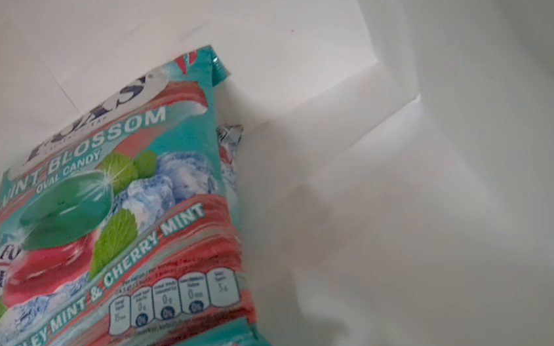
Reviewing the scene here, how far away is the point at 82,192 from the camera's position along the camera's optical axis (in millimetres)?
179

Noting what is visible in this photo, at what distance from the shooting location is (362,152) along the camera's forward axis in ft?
0.702

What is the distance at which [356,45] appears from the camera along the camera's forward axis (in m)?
0.225

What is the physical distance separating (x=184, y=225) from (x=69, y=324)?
0.055 metres

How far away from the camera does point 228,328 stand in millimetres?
136

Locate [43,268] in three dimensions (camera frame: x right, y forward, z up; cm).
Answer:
(-9.5, 16.2, -3.7)

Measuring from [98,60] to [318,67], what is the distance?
0.110 meters

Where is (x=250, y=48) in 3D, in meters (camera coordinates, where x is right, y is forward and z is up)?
(-0.016, 0.235, 0.057)

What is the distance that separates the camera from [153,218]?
162 millimetres

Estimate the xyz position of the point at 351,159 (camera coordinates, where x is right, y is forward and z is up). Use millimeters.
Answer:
(29, 214, 4)

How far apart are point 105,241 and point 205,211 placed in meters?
0.042

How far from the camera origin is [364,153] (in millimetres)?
214

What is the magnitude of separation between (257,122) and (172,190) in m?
0.072

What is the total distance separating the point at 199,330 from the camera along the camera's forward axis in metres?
0.136

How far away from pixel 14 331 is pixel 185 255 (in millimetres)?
77

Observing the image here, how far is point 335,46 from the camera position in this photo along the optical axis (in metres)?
0.227

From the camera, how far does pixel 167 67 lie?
0.726 ft
